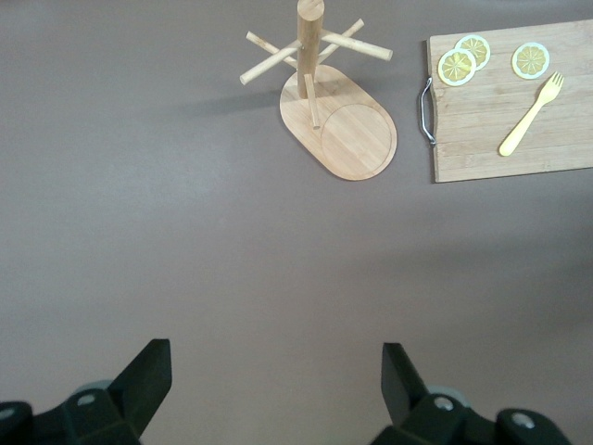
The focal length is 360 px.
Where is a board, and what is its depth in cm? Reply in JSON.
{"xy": [476, 113], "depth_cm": 59.4}
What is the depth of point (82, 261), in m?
0.633
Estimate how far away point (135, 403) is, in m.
0.121
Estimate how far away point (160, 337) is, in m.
0.648
